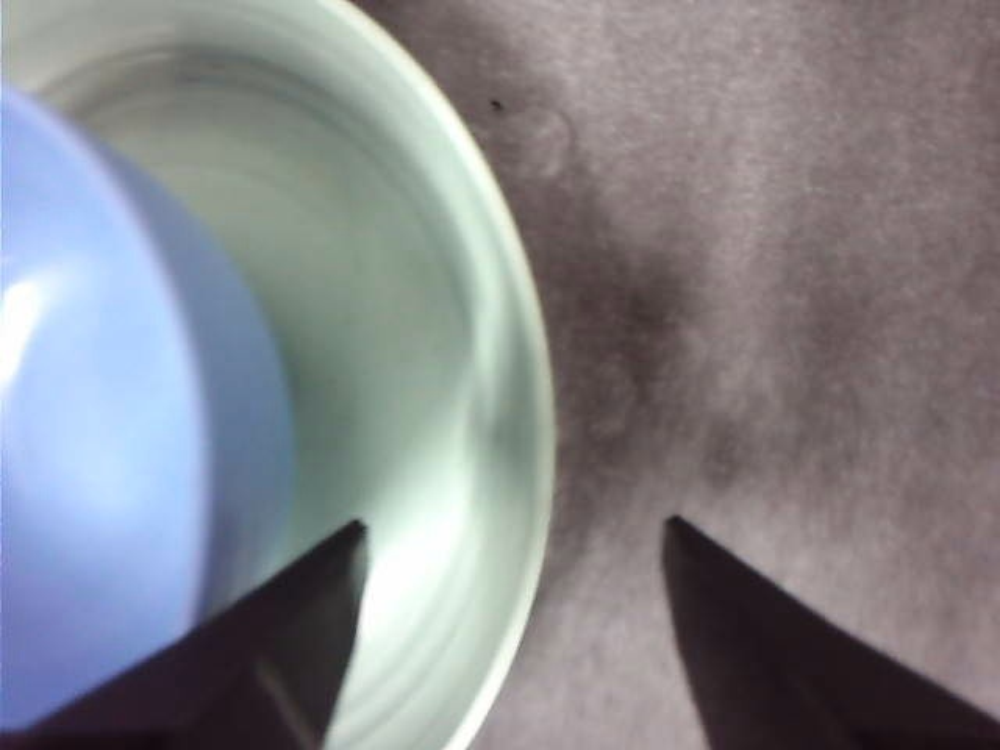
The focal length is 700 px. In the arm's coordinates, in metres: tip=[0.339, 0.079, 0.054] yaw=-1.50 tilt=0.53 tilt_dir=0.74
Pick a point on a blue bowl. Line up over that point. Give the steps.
Blue bowl: at (94, 391)
Spot straight below the gripper: (521, 540)
Gap right in the image ≈ -0.111 m
Gap up in the image ≈ 0.026 m
Image right, in the arm's axes = (cos(yaw), sin(yaw)) = (cos(-1.50), sin(-1.50)) = (0.071, -0.997)
Image up, in the arm's axes = (-sin(yaw), cos(yaw)) = (0.997, 0.071)
Move = gap right * image right + gap up * image up = -0.111 * (0.071, -0.997) + 0.026 * (0.997, 0.071) = (0.018, 0.113) m
Target = tip + move = (0.339, 0.079) + (0.018, 0.113) = (0.357, 0.192) m
Distance to move = sqrt(0.018^2 + 0.113^2) = 0.114 m
Already lined up (within 0.02 m)? 0.114 >= 0.02, so no
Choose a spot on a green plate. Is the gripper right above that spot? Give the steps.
Green plate: at (421, 311)
Spot straight below the gripper: (521, 540)
Gap right in the image ≈ -0.030 m
Gap up in the image ≈ 0.044 m
Image right, in the arm's axes = (cos(yaw), sin(yaw)) = (cos(-1.50), sin(-1.50)) = (0.071, -0.997)
Image up, in the arm's axes = (-sin(yaw), cos(yaw)) = (0.997, 0.071)
Move = gap right * image right + gap up * image up = -0.030 * (0.071, -0.997) + 0.044 * (0.997, 0.071) = (0.042, 0.033) m
Target = tip + move = (0.339, 0.079) + (0.042, 0.033) = (0.381, 0.112) m
Distance to move = sqrt(0.042^2 + 0.033^2) = 0.053 m
Lined up (within 0.02 m)? 0.053 >= 0.02, so no
